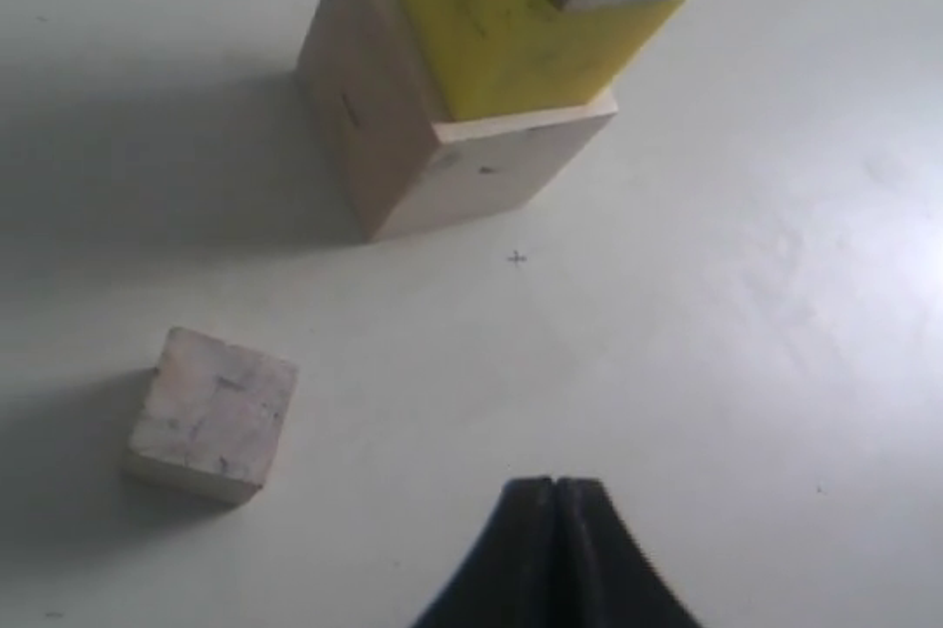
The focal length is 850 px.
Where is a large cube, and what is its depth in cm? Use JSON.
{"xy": [420, 169], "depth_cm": 29.2}
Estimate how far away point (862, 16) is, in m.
0.567
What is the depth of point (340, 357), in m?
0.319
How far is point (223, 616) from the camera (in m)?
0.272
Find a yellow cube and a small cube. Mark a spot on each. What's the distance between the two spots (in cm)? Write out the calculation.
Yellow cube: pixel (505, 49), depth: about 25.0 cm
Small cube: pixel (206, 432), depth: about 25.0 cm
Gap in the image plane: about 14.1 cm
Depth gap = 25.0 - 25.0 = 0.0 cm
Straight-line distance = sqrt(gap in the image plane^2 + depth gap^2) = sqrt(14.1^2 + 0.0^2) = 14.1 cm
